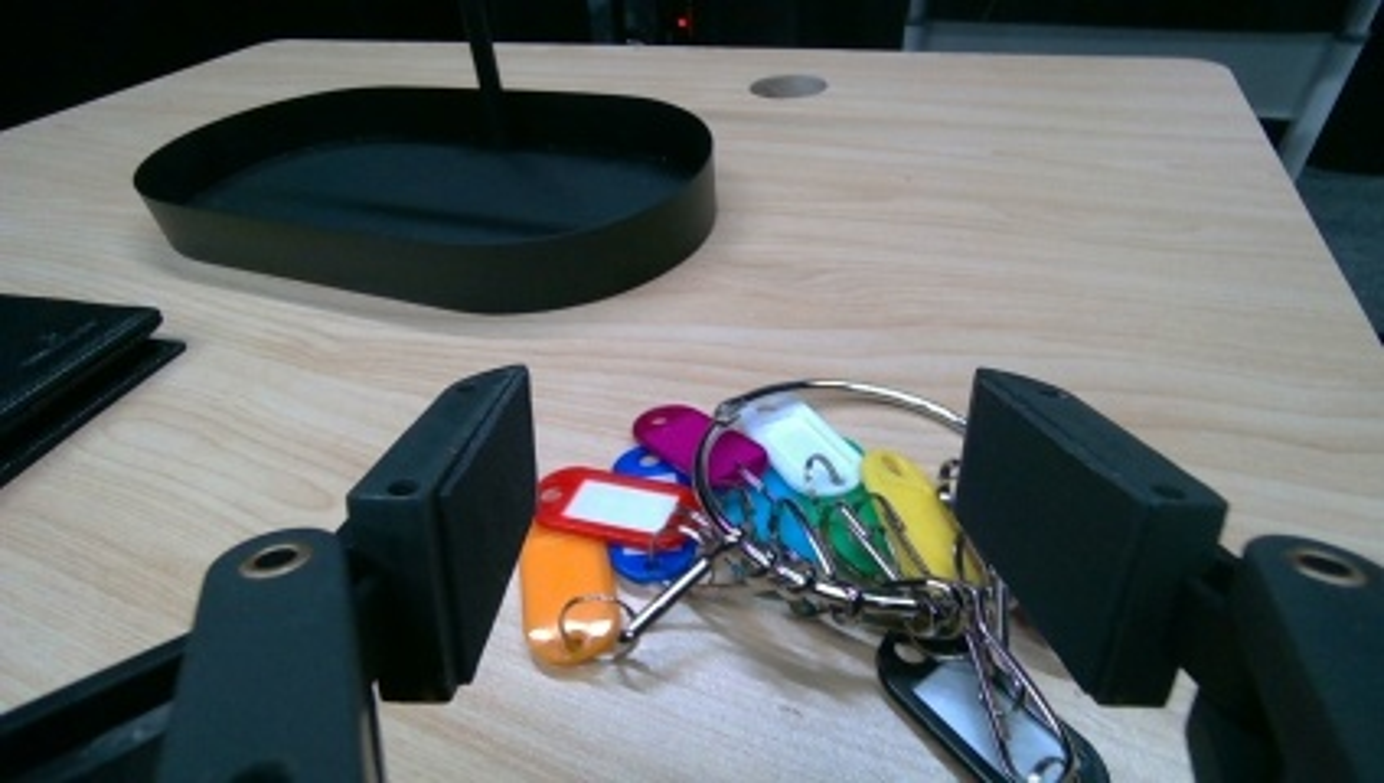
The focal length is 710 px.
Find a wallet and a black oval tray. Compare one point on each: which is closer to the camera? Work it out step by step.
Wallet: at (83, 350), depth ≈ 23.9 cm
Black oval tray: at (354, 187), depth ≈ 37.3 cm
Depths: 23.9 < 37.3
Answer: wallet
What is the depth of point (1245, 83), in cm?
135.2
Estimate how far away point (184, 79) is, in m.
0.567
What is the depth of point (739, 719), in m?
0.144
